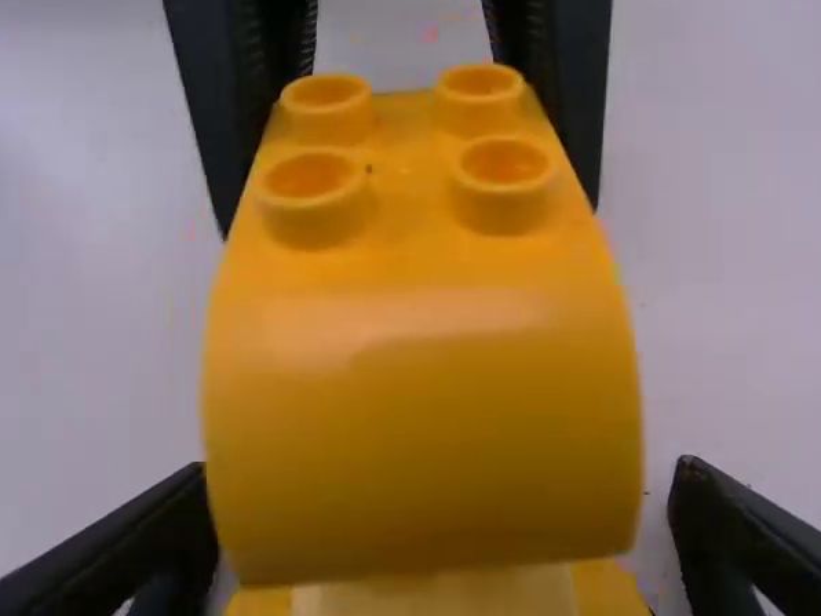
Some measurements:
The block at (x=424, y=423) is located 5.9 cm from the end effector's fingertips.
